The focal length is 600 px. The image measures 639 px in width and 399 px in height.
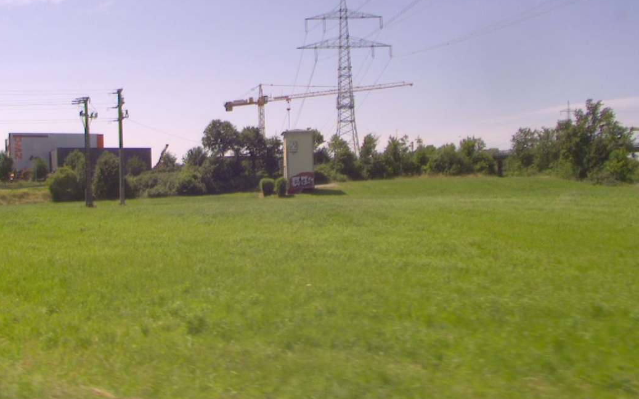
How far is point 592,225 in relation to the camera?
3212 centimetres

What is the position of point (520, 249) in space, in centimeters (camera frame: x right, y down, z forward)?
(734, 177, 2369)

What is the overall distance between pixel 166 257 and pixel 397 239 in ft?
31.3

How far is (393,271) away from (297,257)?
166 inches

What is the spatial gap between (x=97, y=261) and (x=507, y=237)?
1737 centimetres

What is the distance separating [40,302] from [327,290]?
670 centimetres

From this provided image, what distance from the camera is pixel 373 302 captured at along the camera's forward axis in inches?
504

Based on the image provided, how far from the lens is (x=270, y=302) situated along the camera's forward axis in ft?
42.9

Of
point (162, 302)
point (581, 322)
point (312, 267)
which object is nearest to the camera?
point (581, 322)

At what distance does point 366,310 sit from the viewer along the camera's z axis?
469 inches

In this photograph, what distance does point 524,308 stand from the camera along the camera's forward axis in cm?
1220

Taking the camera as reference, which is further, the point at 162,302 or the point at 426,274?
the point at 426,274

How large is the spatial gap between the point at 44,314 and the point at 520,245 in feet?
59.6

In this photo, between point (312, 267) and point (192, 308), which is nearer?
point (192, 308)

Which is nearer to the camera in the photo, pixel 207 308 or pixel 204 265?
pixel 207 308

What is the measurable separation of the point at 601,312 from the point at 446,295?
8.97 ft

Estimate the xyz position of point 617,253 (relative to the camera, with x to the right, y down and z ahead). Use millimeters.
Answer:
(10253, 1796, 22757)

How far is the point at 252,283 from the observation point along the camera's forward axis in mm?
15350

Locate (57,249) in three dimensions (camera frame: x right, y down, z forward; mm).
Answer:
(-11080, 2019, 24418)

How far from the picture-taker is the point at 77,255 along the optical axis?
2183 centimetres

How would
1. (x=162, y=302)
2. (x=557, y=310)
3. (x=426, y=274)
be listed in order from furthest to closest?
(x=426, y=274), (x=162, y=302), (x=557, y=310)

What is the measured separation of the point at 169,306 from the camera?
1212 centimetres

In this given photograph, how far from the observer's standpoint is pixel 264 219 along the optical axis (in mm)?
38391
